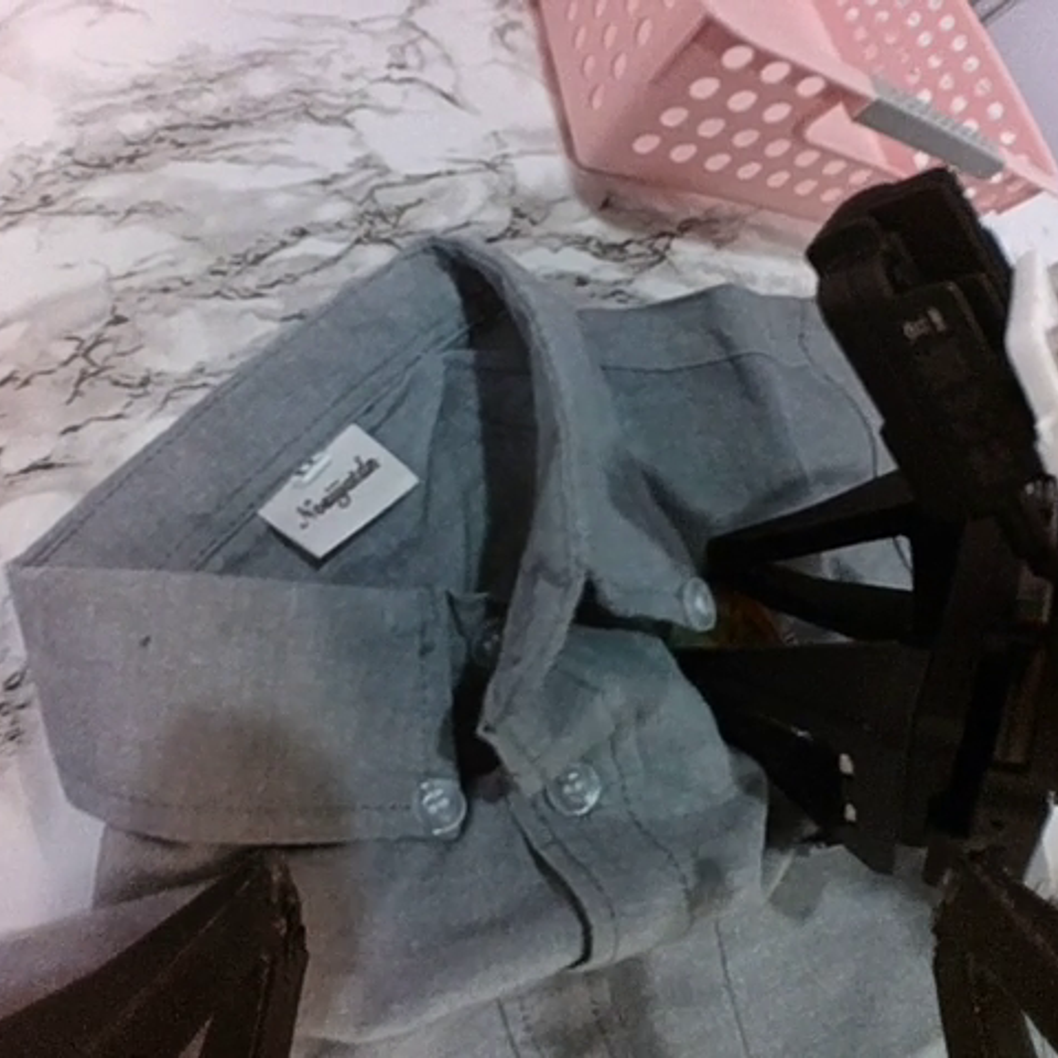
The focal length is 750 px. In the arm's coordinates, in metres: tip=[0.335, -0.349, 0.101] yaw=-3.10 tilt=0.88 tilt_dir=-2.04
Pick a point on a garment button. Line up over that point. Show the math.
Garment button: at (578, 787)
Where the gripper would land: (475, 853)
Error right in the picture ≈ 0.021 m
Error up in the picture ≈ 0.013 m
Picture right, in the arm's axes = (cos(yaw), sin(yaw)) = (cos(-3.10), sin(-3.10)) = (-0.999, -0.042)
Picture up, in the arm's axes = (-sin(yaw), cos(yaw)) = (0.042, -0.999)
Move = error right × picture right + error up × picture up = 0.021 × (-0.999, -0.042) + 0.013 × (0.042, -0.999) = (-0.020, -0.014) m
Goal = tip + move = (0.335, -0.349) + (-0.020, -0.014) = (0.315, -0.363) m
Length of the move = √((-0.020)² + (-0.014)²) = 0.024 m
Already lined up (within 0.02 m)? 0.024 ≥ 0.02, so no
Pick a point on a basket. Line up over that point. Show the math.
Basket: at (774, 104)
Where the gripper would land: (475, 853)
Error right in the picture ≈ 0.069 m
Error up in the picture ≈ 0.205 m
Picture right, in the arm's axes = (cos(yaw), sin(yaw)) = (cos(-3.10), sin(-3.10)) = (-0.999, -0.042)
Picture up, in the arm's axes = (-sin(yaw), cos(yaw)) = (0.042, -0.999)
Move = error right × picture right + error up × picture up = 0.069 × (-0.999, -0.042) + 0.205 × (0.042, -0.999) = (-0.060, -0.208) m
Goal = tip + move = (0.335, -0.349) + (-0.060, -0.208) = (0.275, -0.557) m
Length of the move = √((-0.060)² + (-0.208)²) = 0.216 m
Already lined up (within 0.02 m)? 0.216 ≥ 0.02, so no
